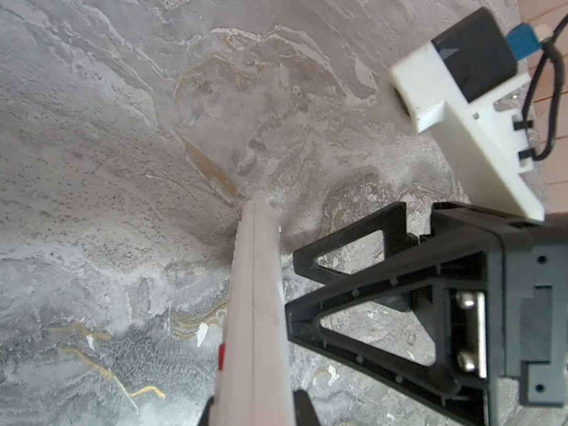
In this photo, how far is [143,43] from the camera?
0.650 ft

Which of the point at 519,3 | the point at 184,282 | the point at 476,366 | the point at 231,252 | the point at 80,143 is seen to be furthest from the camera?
the point at 519,3

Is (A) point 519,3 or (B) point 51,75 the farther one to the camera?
(A) point 519,3

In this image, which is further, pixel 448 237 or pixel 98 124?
pixel 98 124

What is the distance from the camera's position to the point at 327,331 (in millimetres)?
147

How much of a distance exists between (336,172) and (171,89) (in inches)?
5.74

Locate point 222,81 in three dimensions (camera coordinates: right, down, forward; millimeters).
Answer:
(-42, -83, 230)

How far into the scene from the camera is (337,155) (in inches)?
11.57

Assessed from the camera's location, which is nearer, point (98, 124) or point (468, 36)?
point (468, 36)

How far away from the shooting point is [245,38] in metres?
0.24

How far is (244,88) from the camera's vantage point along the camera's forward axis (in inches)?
9.47

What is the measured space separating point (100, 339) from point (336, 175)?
8.06 inches

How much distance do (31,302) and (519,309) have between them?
0.20 metres

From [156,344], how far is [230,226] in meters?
0.08

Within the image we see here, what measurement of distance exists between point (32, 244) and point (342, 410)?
0.24 m

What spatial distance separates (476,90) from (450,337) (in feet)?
0.31

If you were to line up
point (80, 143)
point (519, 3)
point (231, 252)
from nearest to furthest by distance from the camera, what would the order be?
point (80, 143) < point (231, 252) < point (519, 3)

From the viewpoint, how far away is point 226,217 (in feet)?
0.73

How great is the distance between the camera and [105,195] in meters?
0.18

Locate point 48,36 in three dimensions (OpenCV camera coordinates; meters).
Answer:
(-0.122, -0.085, 0.168)

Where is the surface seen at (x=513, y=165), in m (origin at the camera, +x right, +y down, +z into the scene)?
(0.101, -0.019, 0.163)

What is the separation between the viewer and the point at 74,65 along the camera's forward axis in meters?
0.17

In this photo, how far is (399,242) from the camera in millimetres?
227
